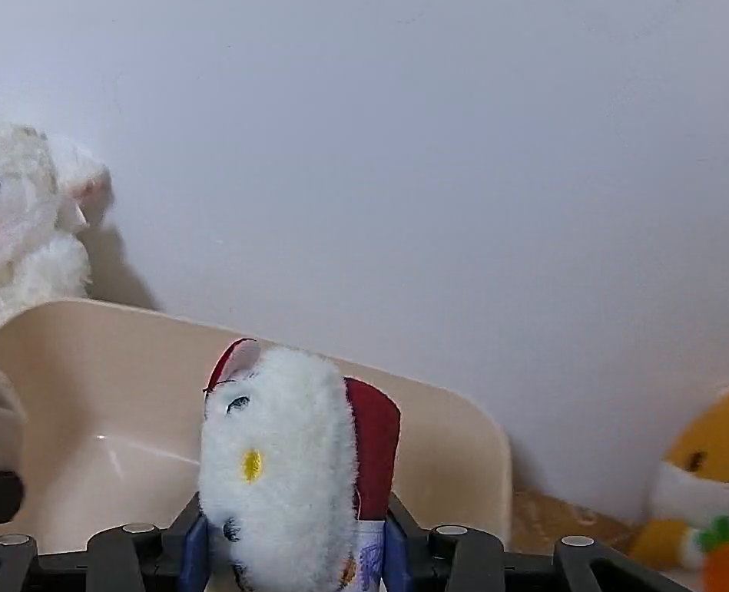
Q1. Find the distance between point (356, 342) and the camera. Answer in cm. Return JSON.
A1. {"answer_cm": 35.8}

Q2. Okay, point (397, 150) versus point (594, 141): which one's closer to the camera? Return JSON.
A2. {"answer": "point (594, 141)"}

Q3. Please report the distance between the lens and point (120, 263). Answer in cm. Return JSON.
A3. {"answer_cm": 39.8}

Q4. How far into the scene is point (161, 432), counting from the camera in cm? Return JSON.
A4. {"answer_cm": 33.9}

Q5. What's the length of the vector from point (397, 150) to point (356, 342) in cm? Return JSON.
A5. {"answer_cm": 12.7}

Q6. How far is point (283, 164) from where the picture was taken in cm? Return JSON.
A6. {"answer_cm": 32.2}

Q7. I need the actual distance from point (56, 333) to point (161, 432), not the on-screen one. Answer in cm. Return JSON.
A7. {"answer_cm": 9.4}

